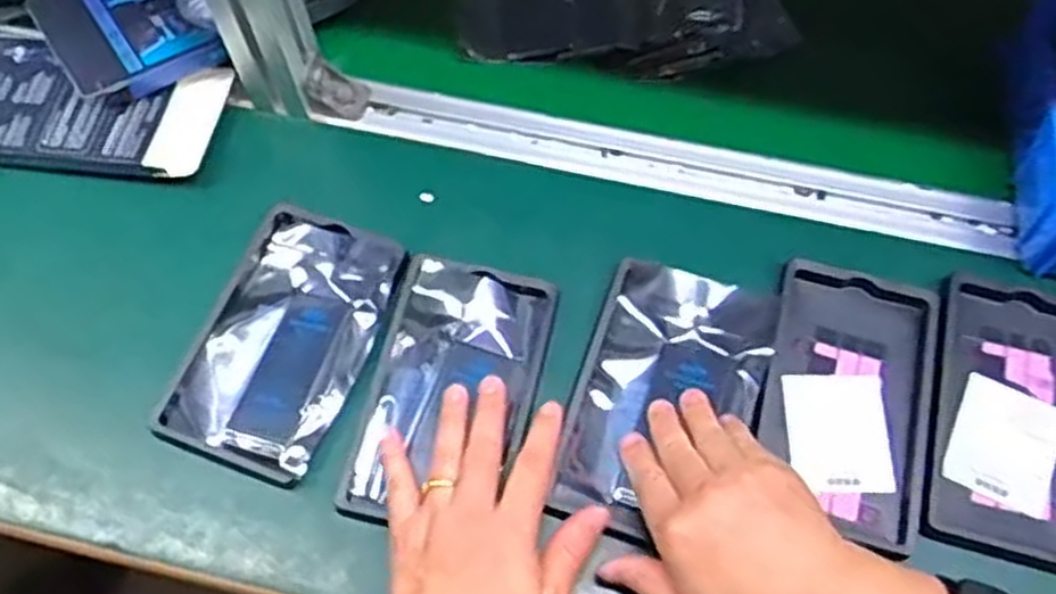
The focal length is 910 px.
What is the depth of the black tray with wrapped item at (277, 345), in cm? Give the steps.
Edges: (352, 225), (220, 461)
Real size ≈ 15.9 cm
Apparent size = √((352 − 220)² + (461 − 225)²) = 270 px
Distance from the camera = focal length × real size / apparent size = 910 × 15.9 / 270 = 53.6 cm
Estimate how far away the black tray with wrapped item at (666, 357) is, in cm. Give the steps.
Edges: (705, 277), (619, 534)
Real size ≈ 15.3 cm
Apparent size = √((705 − 619)² + (534 − 277)²) = 271 px
Distance from the camera = focal length × real size / apparent size = 910 × 15.3 / 271 = 51.4 cm
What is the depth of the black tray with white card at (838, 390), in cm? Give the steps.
Edges: (885, 278), (844, 535)
Real size ≈ 15.0 cm
Apparent size = √((885 − 844)² + (535 − 278)²) = 260 px
Distance from the camera = focal length × real size / apparent size = 910 × 15.0 / 260 = 52.5 cm
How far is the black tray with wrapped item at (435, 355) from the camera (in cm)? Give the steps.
Edges: (460, 263), (380, 522)
Real size ≈ 15.6 cm
Apparent size = √((460 − 380)² + (522 − 263)²) = 271 px
Distance from the camera = focal length × real size / apparent size = 910 × 15.6 / 271 = 52.4 cm
